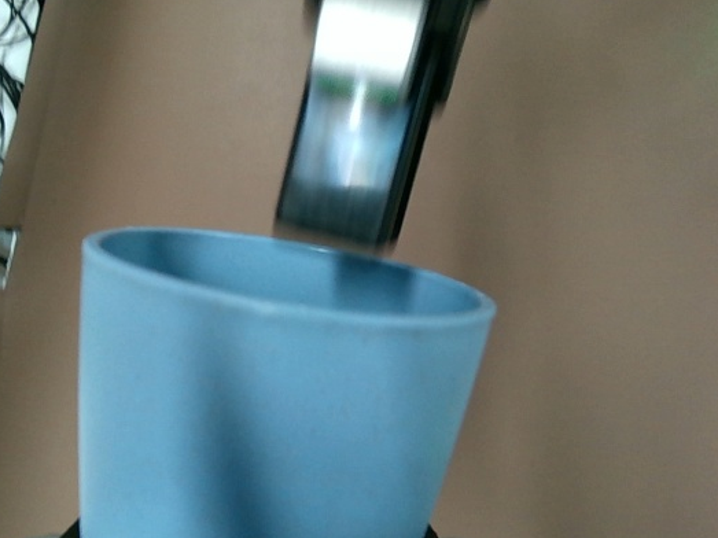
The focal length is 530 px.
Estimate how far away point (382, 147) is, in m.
0.145
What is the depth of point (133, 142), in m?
0.661
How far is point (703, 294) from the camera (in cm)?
55.1
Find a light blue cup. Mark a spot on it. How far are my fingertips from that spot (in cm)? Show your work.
Where the fingertips would meet: pixel (259, 496), depth ≈ 16.4 cm
Light blue cup: pixel (278, 386), depth ≈ 7.8 cm
Forward = object depth − fingertip depth = 7.8 − 16.4 = -8.6 cm
Right of the fingertips ≈ 0.8 cm
Down from the fingertips ≈ -4.9 cm
Distance = √(forward² + right² + down²) = √((-8.6)² + 0.8² + (-4.9)²) = 9.9 cm
